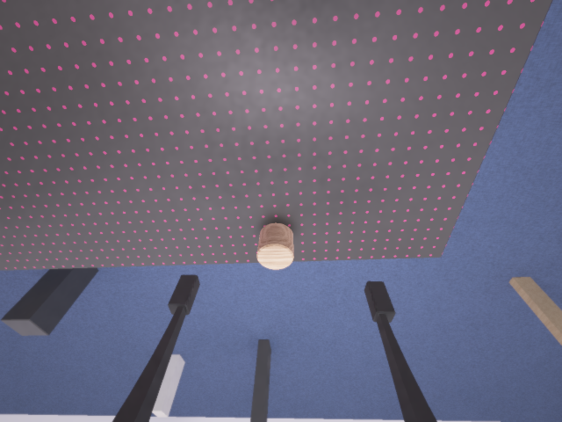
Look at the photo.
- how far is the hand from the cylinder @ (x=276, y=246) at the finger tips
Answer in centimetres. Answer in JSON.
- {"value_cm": 3.8}
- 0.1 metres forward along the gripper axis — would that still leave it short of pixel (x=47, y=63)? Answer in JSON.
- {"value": false}
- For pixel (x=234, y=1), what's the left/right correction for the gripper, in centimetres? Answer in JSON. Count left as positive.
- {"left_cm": 2.3}
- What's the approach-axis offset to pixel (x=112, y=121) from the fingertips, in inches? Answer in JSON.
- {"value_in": 2.3}
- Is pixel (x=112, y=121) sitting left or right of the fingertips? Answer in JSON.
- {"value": "left"}
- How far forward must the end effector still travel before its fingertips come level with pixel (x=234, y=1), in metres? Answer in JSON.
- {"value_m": 0.056}
